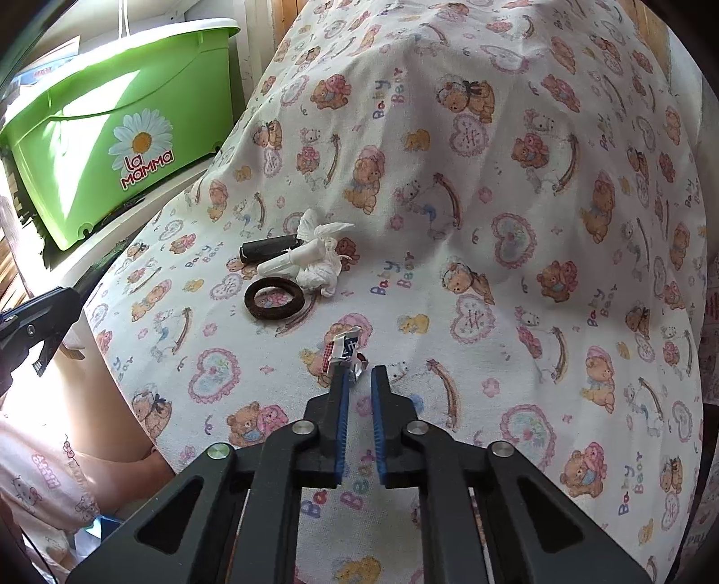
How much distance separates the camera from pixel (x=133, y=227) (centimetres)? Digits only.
28.7
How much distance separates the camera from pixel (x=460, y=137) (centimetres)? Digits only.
14.5
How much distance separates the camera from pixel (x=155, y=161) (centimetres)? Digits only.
31.0
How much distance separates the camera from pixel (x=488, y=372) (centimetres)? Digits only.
12.9
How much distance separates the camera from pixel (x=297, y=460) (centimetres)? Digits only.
6.5
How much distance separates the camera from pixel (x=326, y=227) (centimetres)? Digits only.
18.8
